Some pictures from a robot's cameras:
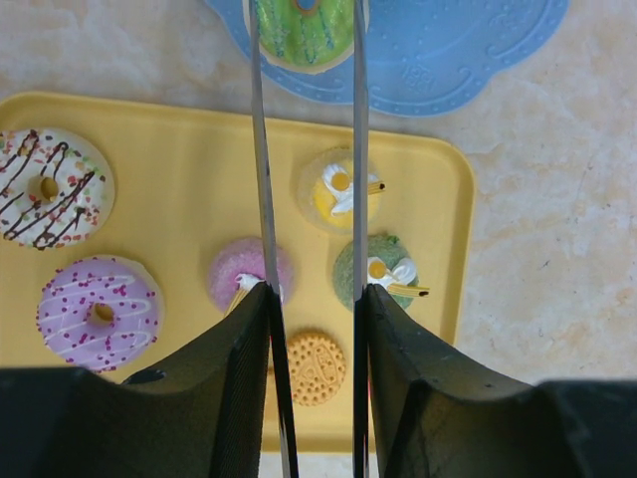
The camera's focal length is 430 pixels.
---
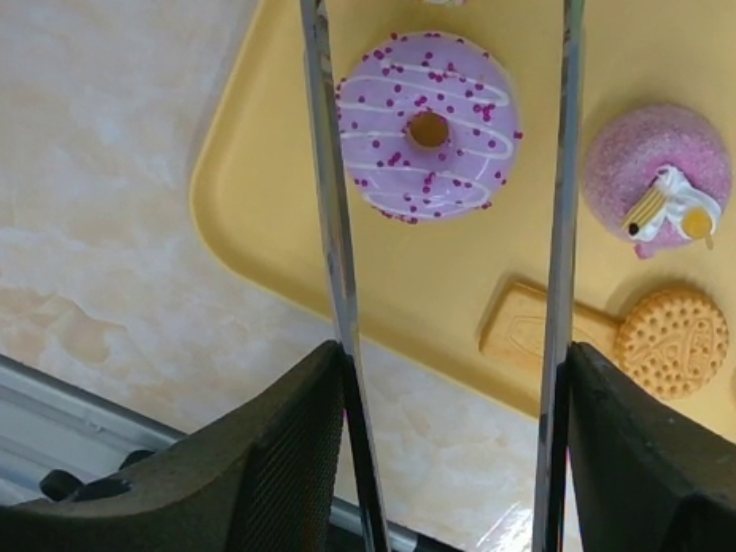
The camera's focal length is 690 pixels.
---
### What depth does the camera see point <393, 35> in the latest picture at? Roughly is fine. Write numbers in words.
two hundred forty millimetres

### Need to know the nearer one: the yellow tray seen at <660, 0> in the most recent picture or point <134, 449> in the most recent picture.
the yellow tray seen at <660, 0> in the most recent picture

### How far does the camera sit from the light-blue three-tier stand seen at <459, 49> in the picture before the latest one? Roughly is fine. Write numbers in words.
two hundred seventy-seven millimetres

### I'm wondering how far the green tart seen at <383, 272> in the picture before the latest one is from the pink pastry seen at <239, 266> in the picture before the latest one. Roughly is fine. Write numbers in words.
eighty-six millimetres

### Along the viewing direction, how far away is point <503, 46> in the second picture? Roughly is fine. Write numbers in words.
two hundred fifty-three millimetres

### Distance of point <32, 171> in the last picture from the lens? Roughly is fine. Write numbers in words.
three hundred nine millimetres

